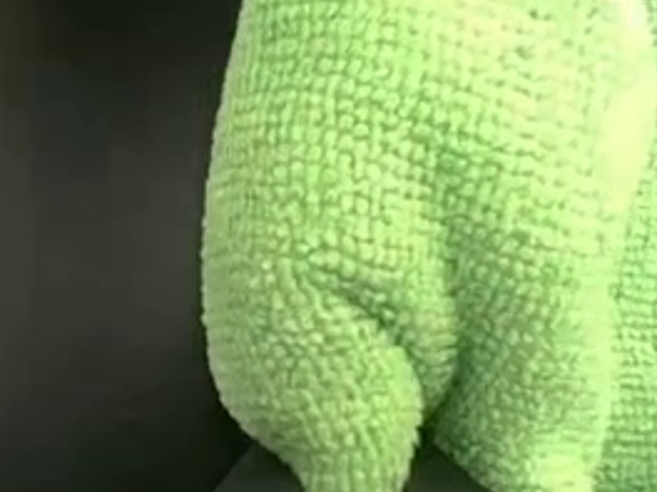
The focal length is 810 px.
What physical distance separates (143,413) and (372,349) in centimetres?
4.8

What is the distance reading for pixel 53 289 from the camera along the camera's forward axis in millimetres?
117

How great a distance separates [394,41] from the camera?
0.083m

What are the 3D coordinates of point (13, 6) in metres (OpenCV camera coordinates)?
(-0.048, -0.036, 0.123)

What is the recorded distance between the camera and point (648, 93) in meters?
0.092

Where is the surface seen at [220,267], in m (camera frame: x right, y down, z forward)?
(-0.012, 0.002, 0.086)

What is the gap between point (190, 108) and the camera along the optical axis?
0.407 ft

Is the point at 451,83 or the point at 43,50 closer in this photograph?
the point at 451,83

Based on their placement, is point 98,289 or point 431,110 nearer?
point 431,110

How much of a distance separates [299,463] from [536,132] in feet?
0.137

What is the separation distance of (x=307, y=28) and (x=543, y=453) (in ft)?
0.174

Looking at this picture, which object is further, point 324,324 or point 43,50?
point 43,50

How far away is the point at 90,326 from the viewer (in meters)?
0.117

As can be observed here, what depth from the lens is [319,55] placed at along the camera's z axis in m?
0.083

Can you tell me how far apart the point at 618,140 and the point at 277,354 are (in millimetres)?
43

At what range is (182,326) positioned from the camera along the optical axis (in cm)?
11.9

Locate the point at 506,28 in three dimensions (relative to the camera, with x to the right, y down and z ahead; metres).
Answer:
(0.017, -0.021, 0.084)

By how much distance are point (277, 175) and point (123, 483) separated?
0.058 meters

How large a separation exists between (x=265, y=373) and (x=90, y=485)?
0.046 metres

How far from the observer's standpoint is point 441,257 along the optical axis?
85 millimetres

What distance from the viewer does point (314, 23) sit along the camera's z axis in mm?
84
